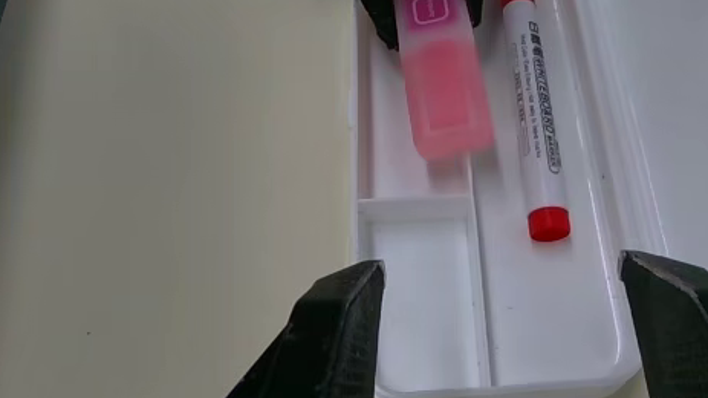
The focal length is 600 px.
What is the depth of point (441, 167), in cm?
21.3
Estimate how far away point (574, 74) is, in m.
0.227
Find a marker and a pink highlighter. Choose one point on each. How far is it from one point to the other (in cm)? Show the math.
Marker: pixel (540, 158), depth ≈ 21.0 cm
Pink highlighter: pixel (439, 55), depth ≈ 21.2 cm
Gap across the image ≈ 5.0 cm
Depth gap = 21.2 - 21.0 = 0.2 cm
Distance = √(gap across the image² + depth gap²) = √(5.0² + 0.2²) = 5.0 cm
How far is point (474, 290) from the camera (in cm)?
19.5
